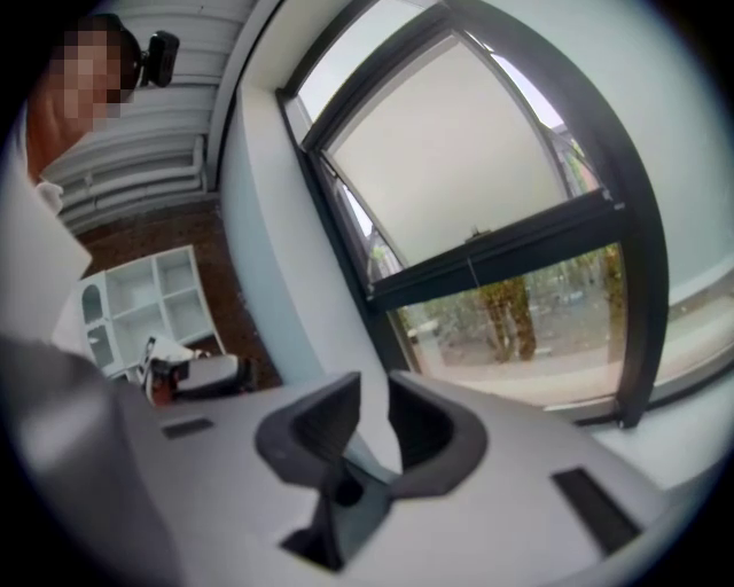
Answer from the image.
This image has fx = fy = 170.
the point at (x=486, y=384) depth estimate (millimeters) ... 777
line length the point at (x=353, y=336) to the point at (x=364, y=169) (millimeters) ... 768
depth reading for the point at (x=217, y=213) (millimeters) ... 1320
